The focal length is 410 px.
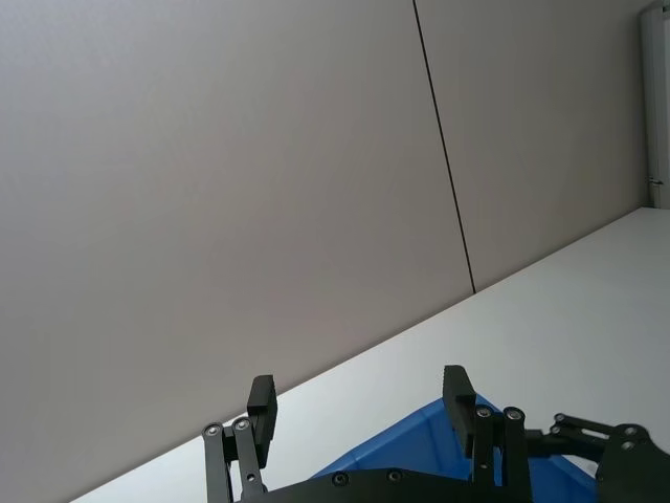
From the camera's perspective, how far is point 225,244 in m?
0.515

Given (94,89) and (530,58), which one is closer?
(94,89)

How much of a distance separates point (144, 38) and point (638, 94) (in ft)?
2.639

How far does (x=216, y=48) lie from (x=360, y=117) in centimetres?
19.8

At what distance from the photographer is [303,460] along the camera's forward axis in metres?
0.448

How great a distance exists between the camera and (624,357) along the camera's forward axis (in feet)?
1.504

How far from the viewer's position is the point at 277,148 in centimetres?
52.0

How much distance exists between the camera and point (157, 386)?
0.511 metres

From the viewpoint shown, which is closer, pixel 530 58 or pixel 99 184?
pixel 99 184

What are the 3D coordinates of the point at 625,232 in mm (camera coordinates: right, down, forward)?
(514, -24, 728)

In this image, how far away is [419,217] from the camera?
616 mm

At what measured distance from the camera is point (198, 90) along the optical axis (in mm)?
474

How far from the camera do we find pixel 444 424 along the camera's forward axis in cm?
36.9

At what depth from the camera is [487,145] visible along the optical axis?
0.639 meters

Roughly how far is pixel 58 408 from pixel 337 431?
0.323m

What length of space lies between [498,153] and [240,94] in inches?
15.93

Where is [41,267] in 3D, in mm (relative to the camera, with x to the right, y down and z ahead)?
(-320, 24, 442)

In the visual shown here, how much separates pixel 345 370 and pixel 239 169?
1.011ft

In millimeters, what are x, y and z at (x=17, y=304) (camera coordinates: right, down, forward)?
(-343, 63, 438)

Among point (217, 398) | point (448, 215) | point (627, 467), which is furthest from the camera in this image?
point (448, 215)

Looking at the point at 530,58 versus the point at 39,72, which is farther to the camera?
the point at 530,58

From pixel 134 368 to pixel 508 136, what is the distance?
62.7 cm

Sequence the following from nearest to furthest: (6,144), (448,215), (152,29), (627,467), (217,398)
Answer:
(627,467) < (6,144) < (152,29) < (217,398) < (448,215)
